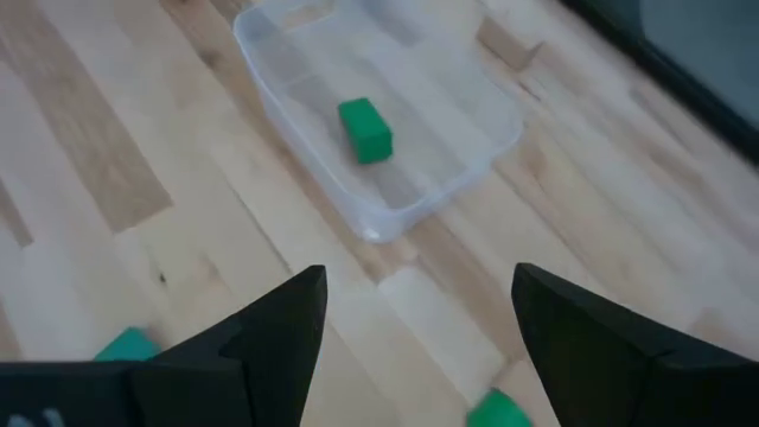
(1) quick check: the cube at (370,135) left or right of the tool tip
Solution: left
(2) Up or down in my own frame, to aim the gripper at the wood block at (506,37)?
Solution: up
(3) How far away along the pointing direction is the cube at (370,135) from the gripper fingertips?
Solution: 224 mm
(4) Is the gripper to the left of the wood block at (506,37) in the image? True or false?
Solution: true
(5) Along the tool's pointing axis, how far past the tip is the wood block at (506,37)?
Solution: 346 mm
